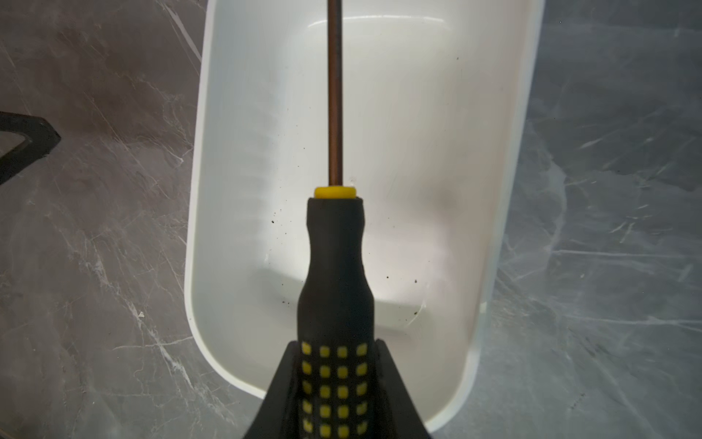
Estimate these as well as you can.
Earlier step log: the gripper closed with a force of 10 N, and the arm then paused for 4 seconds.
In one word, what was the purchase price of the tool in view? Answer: Unknown
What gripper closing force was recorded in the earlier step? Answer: 10 N
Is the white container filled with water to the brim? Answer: No, it is not.
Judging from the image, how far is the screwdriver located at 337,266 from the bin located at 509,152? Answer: 84 mm.
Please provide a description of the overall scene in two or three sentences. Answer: A screwdriver with a dark handle and yellow accents is held at the bottom of the view, with its metal shaft pointing toward the top. Beneath it is a white rectangular container with rounded corners and a few dark specks inside. The container rests on a grey, marble-patterned surface, and part of a dark object is visible at the left edge.
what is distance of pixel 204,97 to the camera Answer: 142 mm.
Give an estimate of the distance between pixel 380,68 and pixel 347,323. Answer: 167 mm.
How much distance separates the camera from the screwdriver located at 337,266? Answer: 75 mm.
